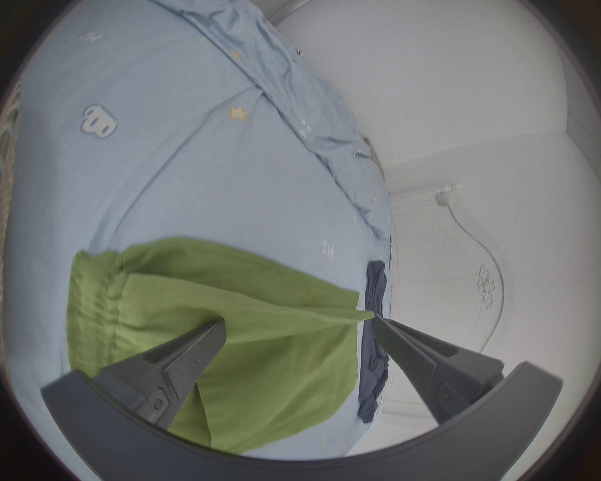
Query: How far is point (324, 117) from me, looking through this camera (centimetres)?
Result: Its depth is about 35.1 cm.
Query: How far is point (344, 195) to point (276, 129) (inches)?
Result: Just about 11.4 in.
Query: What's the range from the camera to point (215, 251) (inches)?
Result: It's 5.7 in away.
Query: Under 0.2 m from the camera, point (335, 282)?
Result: no
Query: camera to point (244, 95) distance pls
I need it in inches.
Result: It's 8.6 in away.
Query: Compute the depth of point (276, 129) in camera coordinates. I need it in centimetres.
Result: Estimated at 27.6 cm.
